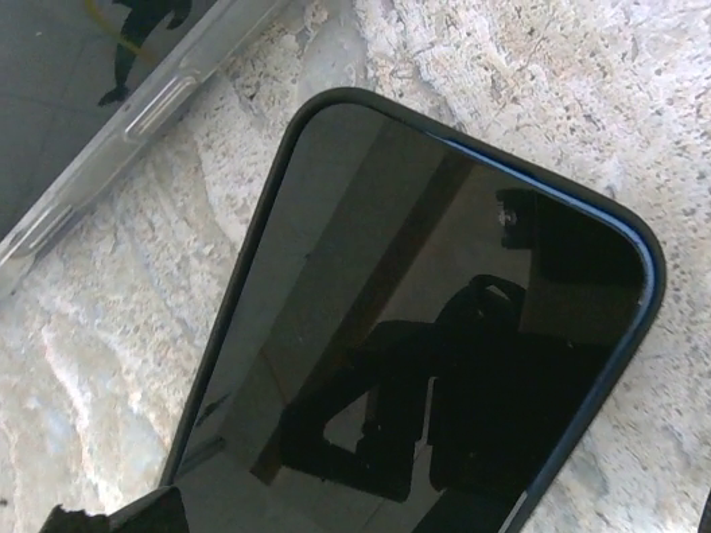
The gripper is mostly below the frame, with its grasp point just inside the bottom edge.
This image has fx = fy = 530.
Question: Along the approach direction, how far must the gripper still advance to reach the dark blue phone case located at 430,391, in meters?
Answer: It's 0.015m.

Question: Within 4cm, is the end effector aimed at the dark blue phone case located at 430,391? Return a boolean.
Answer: true

